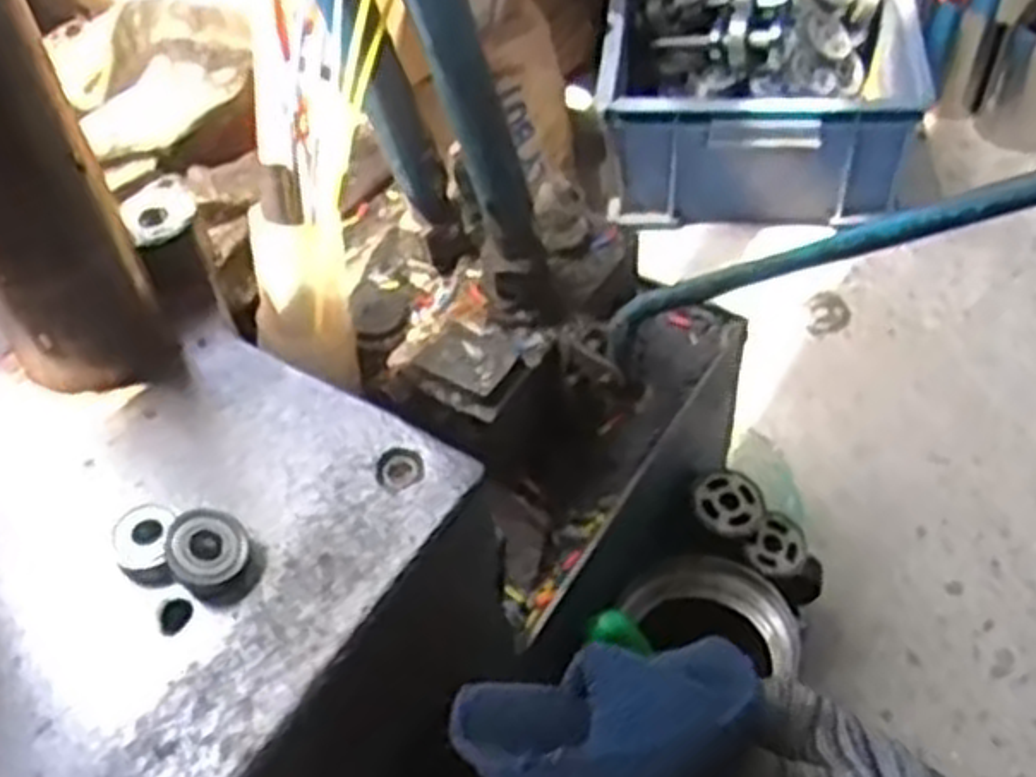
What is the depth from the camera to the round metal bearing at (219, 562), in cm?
44.3
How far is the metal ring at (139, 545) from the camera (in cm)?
44.8
